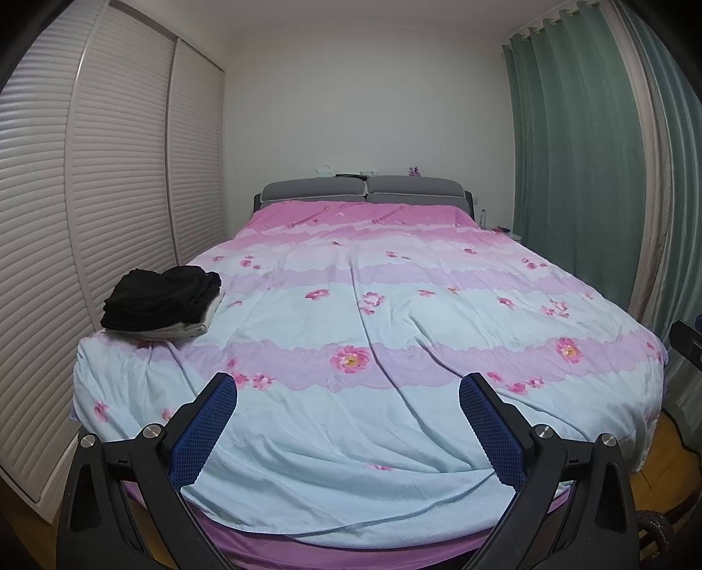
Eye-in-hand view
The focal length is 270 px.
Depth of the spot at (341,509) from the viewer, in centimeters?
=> 24.1 centimeters from the camera.
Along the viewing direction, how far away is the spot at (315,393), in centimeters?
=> The spot at (315,393) sits about 42.5 centimeters away.
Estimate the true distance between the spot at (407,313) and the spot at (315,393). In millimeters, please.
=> Around 312 millimeters.
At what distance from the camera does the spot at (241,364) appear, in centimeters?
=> Somewhere near 47.7 centimeters.
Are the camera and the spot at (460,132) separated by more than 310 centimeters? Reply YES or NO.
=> NO
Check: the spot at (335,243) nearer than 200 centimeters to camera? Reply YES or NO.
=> YES
